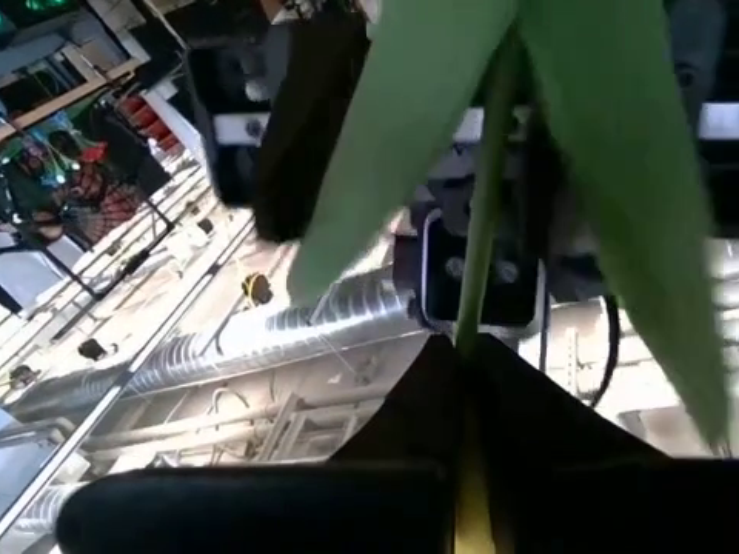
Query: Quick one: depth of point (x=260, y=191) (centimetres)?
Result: approx. 10.6 cm
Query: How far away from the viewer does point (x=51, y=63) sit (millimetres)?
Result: approx. 3108 mm
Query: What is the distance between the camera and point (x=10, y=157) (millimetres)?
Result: approx. 3008 mm
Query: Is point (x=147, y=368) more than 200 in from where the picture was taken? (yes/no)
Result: no
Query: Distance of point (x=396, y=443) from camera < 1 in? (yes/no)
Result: no
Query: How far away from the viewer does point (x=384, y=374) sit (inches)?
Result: approx. 122.5 in
